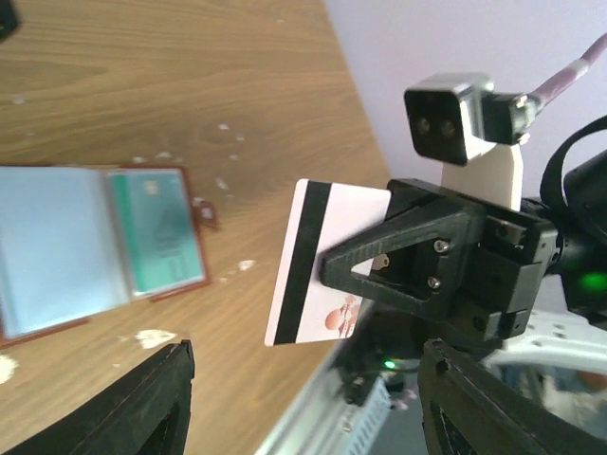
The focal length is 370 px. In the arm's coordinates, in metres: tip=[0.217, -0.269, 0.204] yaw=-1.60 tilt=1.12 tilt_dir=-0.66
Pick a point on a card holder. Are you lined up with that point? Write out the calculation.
Card holder: at (90, 248)
Spot straight below the gripper: (43, 373)
Gap right in the image ≈ 0.008 m
Gap up in the image ≈ 0.075 m
Image right, in the arm's axes = (cos(yaw), sin(yaw)) = (cos(-1.60), sin(-1.60)) = (-0.029, -1.000)
Image up, in the arm's axes = (-sin(yaw), cos(yaw)) = (1.000, -0.029)
Move = gap right × image right + gap up × image up = 0.008 × (-0.029, -1.000) + 0.075 × (1.000, -0.029) = (0.075, -0.010) m
Goal = tip + move = (0.217, -0.269) + (0.075, -0.010) = (0.292, -0.279) m
Length of the move = √(0.075² + (-0.010)²) = 0.076 m
Lined up (within 0.02 m)? 0.076 ≥ 0.02, so no
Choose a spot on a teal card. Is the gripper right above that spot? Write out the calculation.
Teal card: at (156, 232)
Spot straight below the gripper: (43, 373)
Gap right in the image ≈ 0.052 m
Gap up in the image ≈ 0.100 m
Image right, in the arm's axes = (cos(yaw), sin(yaw)) = (cos(-1.60), sin(-1.60)) = (-0.029, -1.000)
Image up, in the arm's axes = (-sin(yaw), cos(yaw)) = (1.000, -0.029)
Move = gap right × image right + gap up × image up = 0.052 × (-0.029, -1.000) + 0.100 × (1.000, -0.029) = (0.098, -0.055) m
Goal = tip + move = (0.217, -0.269) + (0.098, -0.055) = (0.315, -0.324) m
Length of the move = √(0.098² + (-0.055)²) = 0.112 m
Lined up (within 0.02 m)? 0.112 ≥ 0.02, so no
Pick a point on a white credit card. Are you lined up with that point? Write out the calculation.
White credit card: at (314, 268)
Spot straight below the gripper: (43, 373)
Gap right in the image ≈ 0.060 m
Gap up in the image ≈ 0.046 m
Image right, in the arm's axes = (cos(yaw), sin(yaw)) = (cos(-1.60), sin(-1.60)) = (-0.029, -1.000)
Image up, in the arm's axes = (-sin(yaw), cos(yaw)) = (1.000, -0.029)
Move = gap right × image right + gap up × image up = 0.060 × (-0.029, -1.000) + 0.046 × (1.000, -0.029) = (0.044, -0.061) m
Goal = tip + move = (0.217, -0.269) + (0.044, -0.061) = (0.261, -0.330) m
Length of the move = √(0.044² + (-0.061)²) = 0.075 m
Lined up (within 0.02 m)? 0.075 ≥ 0.02, so no
